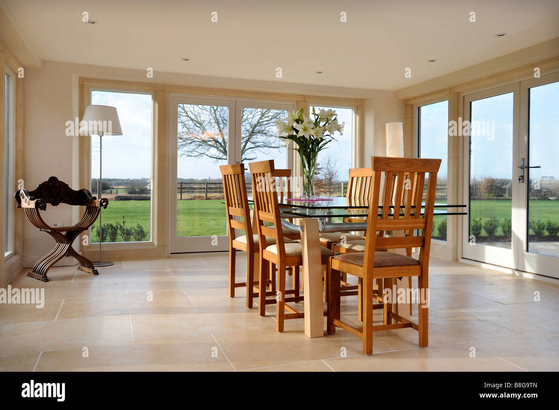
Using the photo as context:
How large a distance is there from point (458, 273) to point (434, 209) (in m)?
2.01

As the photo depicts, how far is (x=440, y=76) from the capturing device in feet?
18.7

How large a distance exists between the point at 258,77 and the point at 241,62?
74cm

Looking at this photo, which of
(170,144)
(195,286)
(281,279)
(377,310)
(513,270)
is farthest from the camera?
(170,144)

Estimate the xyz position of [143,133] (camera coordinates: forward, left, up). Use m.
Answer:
(5.84, 1.76, 0.93)

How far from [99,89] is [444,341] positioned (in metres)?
4.91

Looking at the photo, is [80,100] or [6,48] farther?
[80,100]

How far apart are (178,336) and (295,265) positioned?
849 millimetres

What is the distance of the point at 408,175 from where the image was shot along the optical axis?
8.13ft

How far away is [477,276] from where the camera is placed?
15.8ft

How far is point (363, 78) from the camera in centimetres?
582

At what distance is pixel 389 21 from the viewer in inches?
150

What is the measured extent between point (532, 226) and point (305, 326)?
123 inches

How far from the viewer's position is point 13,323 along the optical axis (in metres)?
2.98

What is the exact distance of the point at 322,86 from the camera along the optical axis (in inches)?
246

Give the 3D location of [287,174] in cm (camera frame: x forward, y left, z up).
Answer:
(473, -8, 32)

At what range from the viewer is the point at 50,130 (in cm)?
505

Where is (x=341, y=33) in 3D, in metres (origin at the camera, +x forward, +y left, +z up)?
(4.11, -0.57, 1.57)

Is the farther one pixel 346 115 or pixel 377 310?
pixel 346 115

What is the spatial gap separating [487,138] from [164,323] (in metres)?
4.25

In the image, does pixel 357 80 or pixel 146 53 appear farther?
pixel 357 80

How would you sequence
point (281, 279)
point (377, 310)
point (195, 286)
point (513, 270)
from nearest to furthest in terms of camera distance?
point (281, 279)
point (377, 310)
point (195, 286)
point (513, 270)
